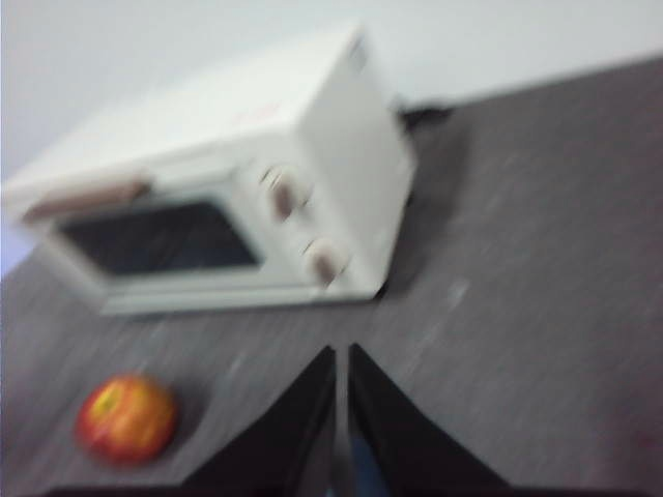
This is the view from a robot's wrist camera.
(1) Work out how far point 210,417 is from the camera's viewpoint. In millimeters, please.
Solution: 410 mm.
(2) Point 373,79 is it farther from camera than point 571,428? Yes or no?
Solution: Yes.
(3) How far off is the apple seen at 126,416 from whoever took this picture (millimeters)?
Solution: 369 mm.
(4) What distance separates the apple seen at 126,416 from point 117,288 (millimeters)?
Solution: 203 mm.
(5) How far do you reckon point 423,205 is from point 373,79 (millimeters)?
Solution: 154 mm.
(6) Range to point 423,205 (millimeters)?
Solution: 526 mm.
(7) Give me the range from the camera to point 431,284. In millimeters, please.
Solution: 431 mm.
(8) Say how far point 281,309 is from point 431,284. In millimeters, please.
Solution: 157 mm.
